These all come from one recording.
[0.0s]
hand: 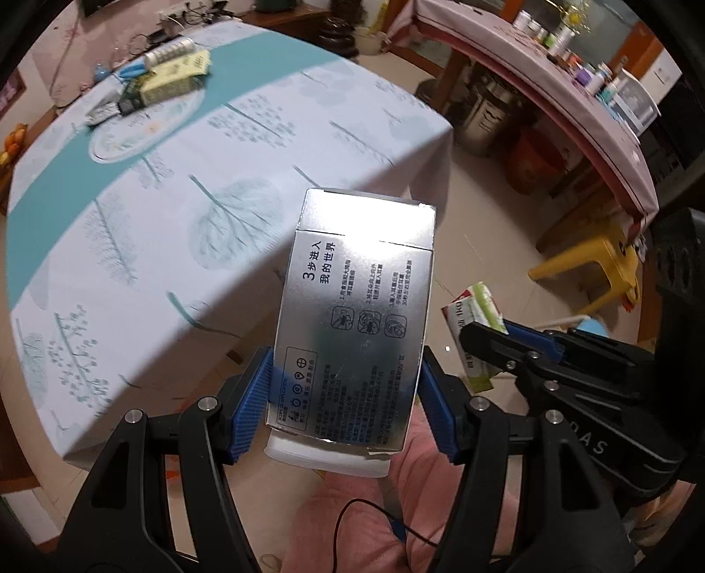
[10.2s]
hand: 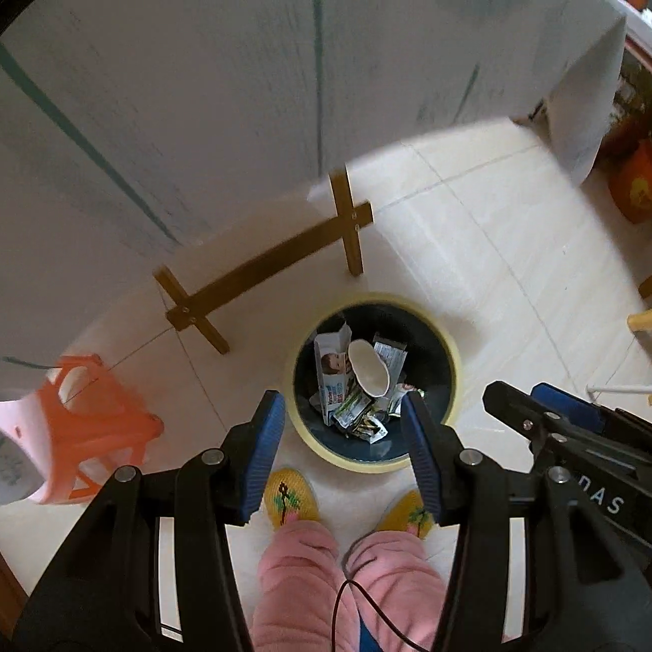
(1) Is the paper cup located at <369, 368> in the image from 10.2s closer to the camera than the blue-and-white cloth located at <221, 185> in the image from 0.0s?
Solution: No
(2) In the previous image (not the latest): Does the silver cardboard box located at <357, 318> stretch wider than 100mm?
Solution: No
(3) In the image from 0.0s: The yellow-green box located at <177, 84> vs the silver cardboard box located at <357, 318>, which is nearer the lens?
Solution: silver cardboard box
